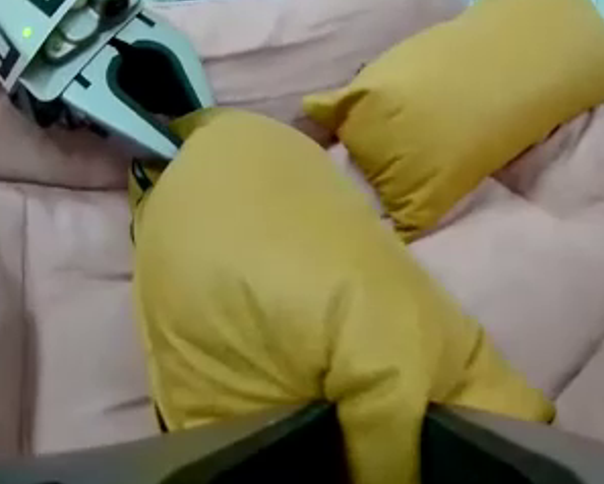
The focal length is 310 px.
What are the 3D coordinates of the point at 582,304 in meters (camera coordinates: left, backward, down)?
(-0.208, -0.166, 0.047)

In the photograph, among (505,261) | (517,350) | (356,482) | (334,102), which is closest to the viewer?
(356,482)

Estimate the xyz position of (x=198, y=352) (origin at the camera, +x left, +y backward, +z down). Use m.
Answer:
(0.042, -0.119, 0.043)

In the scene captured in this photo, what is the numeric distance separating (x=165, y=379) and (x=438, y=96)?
0.28 metres

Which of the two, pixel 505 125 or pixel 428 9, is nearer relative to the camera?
pixel 505 125

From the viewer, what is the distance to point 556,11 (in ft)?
0.68

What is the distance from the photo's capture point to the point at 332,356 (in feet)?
0.32

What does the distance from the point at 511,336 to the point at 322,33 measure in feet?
1.14

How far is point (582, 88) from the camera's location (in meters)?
0.22

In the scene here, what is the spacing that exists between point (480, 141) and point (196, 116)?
23.8 centimetres

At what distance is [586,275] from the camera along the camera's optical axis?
176mm

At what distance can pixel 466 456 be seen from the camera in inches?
2.36

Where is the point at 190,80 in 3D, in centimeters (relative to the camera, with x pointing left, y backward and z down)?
(9.0, -22.6, -12.3)

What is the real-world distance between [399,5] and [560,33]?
181 mm

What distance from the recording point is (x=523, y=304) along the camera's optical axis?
0.20m

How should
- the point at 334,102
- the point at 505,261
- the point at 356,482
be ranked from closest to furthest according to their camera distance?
the point at 356,482 < the point at 505,261 < the point at 334,102

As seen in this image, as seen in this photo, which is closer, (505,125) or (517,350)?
(517,350)

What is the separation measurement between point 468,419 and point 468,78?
0.28m

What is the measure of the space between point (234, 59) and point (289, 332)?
0.30 meters

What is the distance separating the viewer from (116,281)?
21.2cm

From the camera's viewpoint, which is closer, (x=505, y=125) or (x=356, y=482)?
(x=356, y=482)

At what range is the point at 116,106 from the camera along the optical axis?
0.642ft

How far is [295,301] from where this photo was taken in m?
0.10
